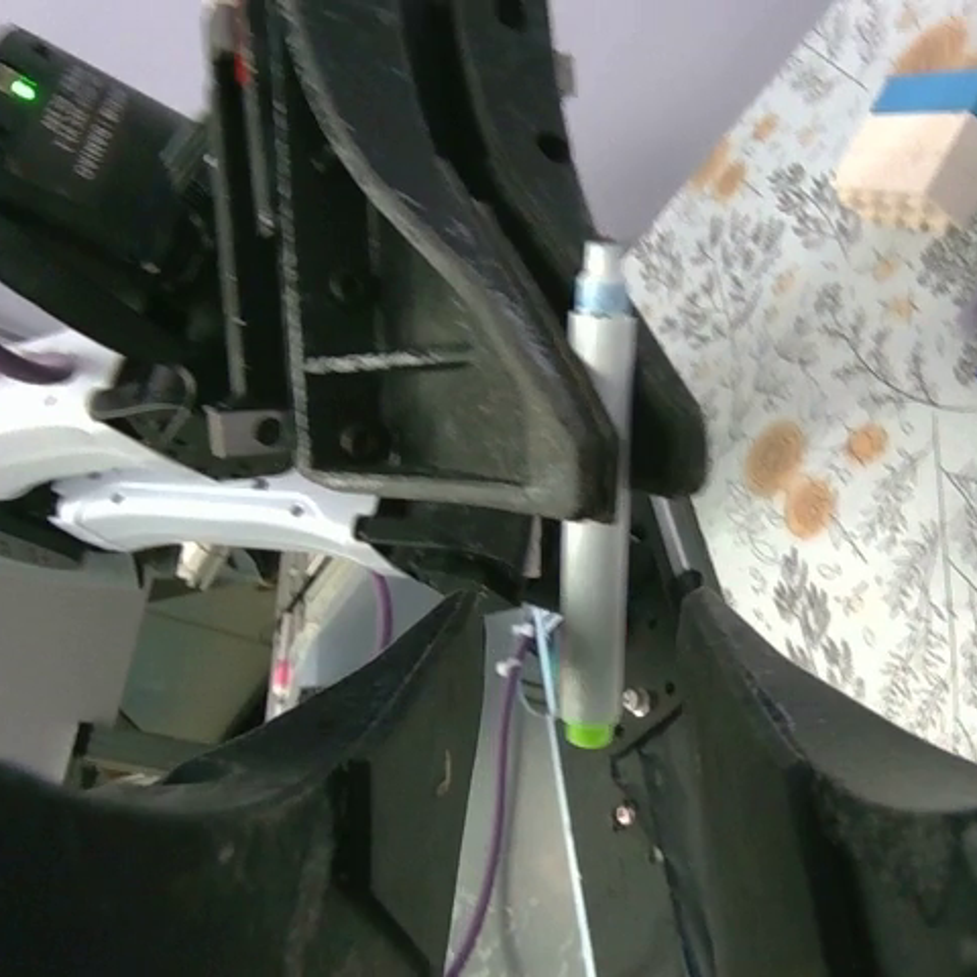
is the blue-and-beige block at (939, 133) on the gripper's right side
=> yep
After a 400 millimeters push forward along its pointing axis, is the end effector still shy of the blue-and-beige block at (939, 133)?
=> nope
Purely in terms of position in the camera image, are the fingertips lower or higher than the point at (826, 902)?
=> higher
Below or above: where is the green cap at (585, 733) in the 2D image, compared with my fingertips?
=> below
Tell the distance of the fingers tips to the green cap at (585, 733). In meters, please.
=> about 0.021 meters
